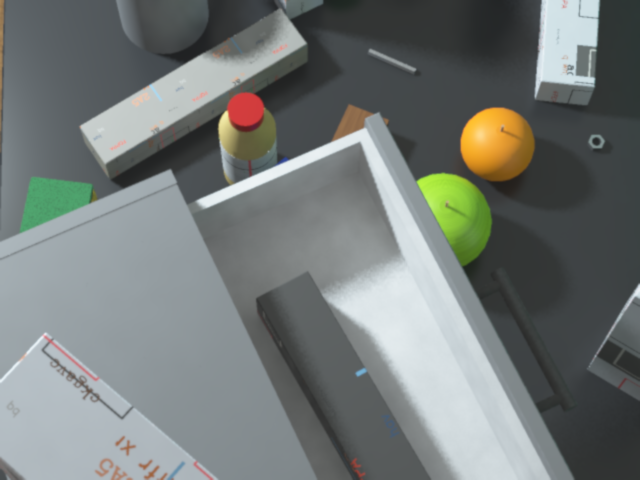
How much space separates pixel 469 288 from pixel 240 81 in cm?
39.1

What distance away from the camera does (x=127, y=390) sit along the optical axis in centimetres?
104.5

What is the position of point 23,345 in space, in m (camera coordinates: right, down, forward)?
(-0.201, 0.072, 1.055)

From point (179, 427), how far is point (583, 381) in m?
0.437

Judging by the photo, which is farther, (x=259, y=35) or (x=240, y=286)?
(x=259, y=35)

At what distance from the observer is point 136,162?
139.6 centimetres

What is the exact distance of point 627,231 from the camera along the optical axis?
1.381m

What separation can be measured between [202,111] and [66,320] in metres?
0.375

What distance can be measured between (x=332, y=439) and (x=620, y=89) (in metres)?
0.504

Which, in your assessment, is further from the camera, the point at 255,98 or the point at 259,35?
the point at 259,35

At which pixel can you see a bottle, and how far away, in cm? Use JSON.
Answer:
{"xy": [247, 138], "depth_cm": 129.5}

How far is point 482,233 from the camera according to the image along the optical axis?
131.7 cm

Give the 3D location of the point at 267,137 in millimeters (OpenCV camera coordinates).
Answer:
(-44, -86, 1305)

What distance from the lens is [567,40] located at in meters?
1.401

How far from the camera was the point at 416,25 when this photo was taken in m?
1.449

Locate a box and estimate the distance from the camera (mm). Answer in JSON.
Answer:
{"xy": [194, 93], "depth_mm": 1383}

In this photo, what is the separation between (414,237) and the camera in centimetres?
111.3

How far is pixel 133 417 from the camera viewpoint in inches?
29.00

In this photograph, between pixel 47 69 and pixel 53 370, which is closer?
pixel 53 370
